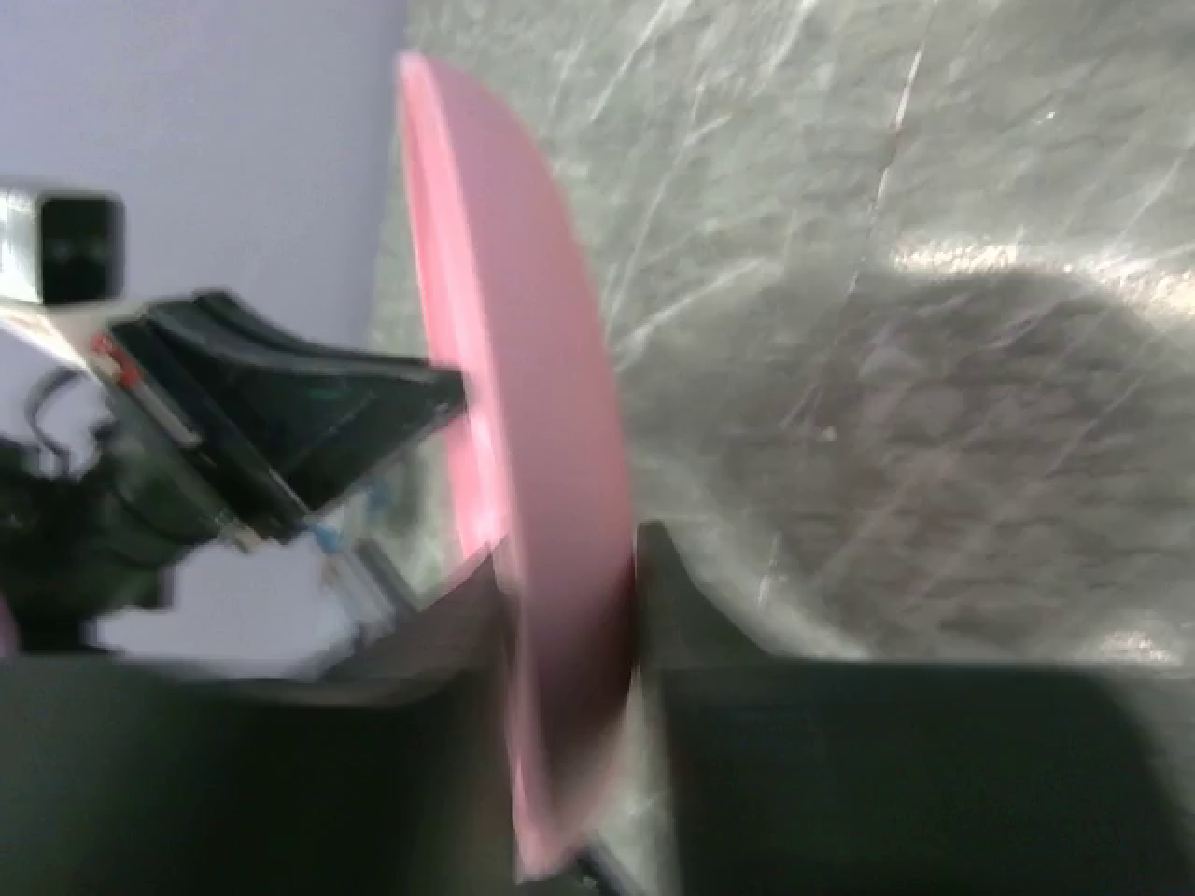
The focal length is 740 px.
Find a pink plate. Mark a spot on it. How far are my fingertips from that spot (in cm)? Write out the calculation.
Where the fingertips would meet: at (585, 535), depth ~ 14.9 cm
Pink plate: at (536, 456), depth ~ 10.3 cm
Forward = object depth - fingertip depth = 10.3 - 14.9 = -4.6 cm
Right of the fingertips ~ -0.5 cm
Down from the fingertips ~ -1.7 cm
Distance = sqrt(forward**2 + right**2 + down**2) = sqrt((-4.6)**2 + (-0.5)**2 + (-1.7)**2) = 4.9 cm
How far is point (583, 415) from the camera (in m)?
0.111
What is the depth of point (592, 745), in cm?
11.2
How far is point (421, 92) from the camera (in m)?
0.121
